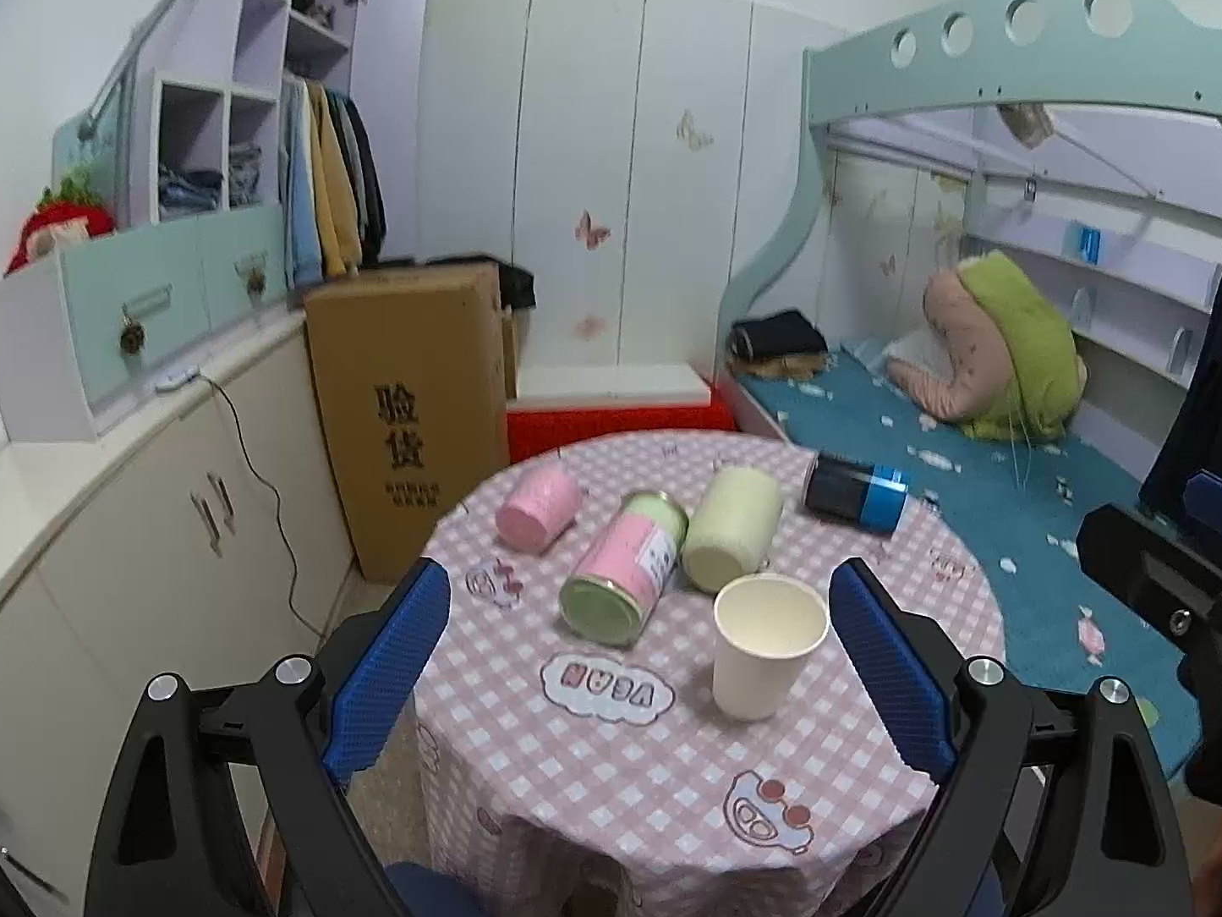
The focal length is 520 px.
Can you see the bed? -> yes
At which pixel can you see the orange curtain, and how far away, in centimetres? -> I'd need a view that shows the orange curtain, and this one doesn't.
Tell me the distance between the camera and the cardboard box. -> 116.9 cm
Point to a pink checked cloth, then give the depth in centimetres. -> (639, 788), 26.8 cm
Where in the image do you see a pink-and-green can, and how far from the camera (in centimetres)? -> (624, 566), 37.9 cm
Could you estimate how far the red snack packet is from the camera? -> This photo doesn't show any red snack packet.
